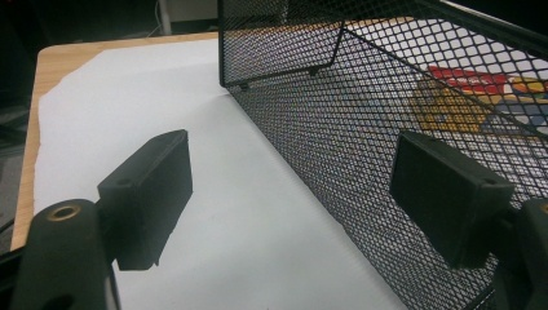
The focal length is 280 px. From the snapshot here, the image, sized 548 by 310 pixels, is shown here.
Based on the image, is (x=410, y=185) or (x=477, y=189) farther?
(x=410, y=185)

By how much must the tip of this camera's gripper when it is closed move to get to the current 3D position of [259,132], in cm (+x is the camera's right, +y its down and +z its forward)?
(-2.0, -1.9, 18.2)

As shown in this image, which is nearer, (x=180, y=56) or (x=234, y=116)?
(x=234, y=116)

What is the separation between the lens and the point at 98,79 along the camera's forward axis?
1.089ft

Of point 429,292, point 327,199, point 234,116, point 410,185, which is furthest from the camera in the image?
point 234,116

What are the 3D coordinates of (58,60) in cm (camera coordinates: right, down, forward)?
(-29.8, -13.2, 38.4)

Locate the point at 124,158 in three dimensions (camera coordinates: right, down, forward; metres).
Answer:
(-0.130, 0.003, 0.243)

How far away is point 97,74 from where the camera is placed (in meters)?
0.341

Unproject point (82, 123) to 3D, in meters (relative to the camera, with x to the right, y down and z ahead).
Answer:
(-0.188, -0.031, 0.272)

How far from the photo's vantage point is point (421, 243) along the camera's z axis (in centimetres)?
21.0

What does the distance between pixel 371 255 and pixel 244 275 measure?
9.0 cm

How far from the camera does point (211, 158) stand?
0.255m

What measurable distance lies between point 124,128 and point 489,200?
0.287 metres

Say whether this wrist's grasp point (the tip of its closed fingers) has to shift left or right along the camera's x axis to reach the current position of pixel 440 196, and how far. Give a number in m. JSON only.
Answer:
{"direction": "right", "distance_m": 0.045}

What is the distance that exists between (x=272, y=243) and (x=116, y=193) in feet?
0.475

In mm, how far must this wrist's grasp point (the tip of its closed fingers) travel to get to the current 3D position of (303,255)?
116

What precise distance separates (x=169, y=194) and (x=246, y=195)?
0.138 m

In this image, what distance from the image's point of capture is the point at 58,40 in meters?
1.231

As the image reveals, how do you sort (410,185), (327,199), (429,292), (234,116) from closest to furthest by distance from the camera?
(410,185)
(429,292)
(327,199)
(234,116)

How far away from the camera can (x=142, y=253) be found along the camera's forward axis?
0.252ft

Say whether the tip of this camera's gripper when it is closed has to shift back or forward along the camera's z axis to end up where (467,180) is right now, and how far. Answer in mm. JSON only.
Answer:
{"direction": "back", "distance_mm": 34}

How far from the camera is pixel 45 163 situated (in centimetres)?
23.2

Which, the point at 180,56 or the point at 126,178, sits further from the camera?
the point at 180,56

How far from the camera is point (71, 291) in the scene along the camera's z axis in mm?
48

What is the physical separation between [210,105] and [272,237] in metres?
0.176

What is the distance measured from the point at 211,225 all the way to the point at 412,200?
0.487 feet

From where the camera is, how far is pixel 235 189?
0.762ft
